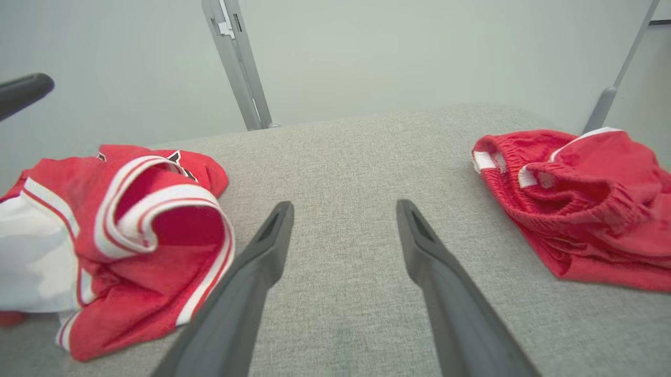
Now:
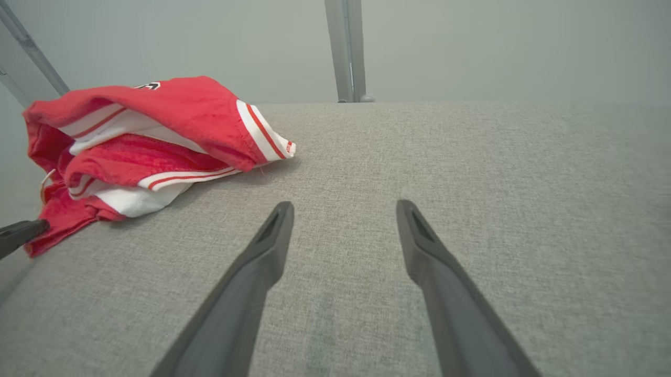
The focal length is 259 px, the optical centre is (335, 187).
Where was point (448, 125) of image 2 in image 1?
[318, 139]
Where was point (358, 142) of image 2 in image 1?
[246, 161]
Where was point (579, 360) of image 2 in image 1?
[381, 271]
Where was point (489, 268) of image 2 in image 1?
[330, 230]
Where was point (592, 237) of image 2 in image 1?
[399, 196]
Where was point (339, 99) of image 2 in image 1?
[248, 129]
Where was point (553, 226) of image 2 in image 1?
[375, 195]
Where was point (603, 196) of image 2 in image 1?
[411, 169]
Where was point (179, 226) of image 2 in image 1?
hidden
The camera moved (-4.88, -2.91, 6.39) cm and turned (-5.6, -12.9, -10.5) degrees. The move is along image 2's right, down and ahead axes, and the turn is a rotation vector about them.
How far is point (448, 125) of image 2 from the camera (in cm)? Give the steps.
Same point in image 1: (318, 139)
Lens distortion: small
Without the rotation = (318, 139) rotated by (5.6, 12.9, 10.5) degrees = (389, 114)
Disparity in x = 389 - 448 = -59 px
Pixels from centre = 389 - 335 = 54 px
Depth = (focal length * move right - pixels from centre * move ahead) / disparity = (259 * (-4.88) - 54 * 6.39) / (-59) = (-1263.92 - 345.06) / (-59) = -1608.98 / (-59) = 27.3 cm
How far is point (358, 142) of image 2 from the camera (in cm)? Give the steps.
Same point in image 1: (246, 161)
Lens distortion: small
Without the rotation = (246, 161) rotated by (5.6, 12.9, 10.5) degrees = (314, 127)
Disparity in x = 314 - 358 = -44 px
Pixels from centre = 314 - 335 = -21 px
Depth = (focal length * move right - pixels from centre * move ahead) / disparity = (259 * (-4.88) - (-21) * 6.39) / (-44) = (-1263.92 - (-134.19)) / (-44) = -1129.73 / (-44) = 25.7 cm
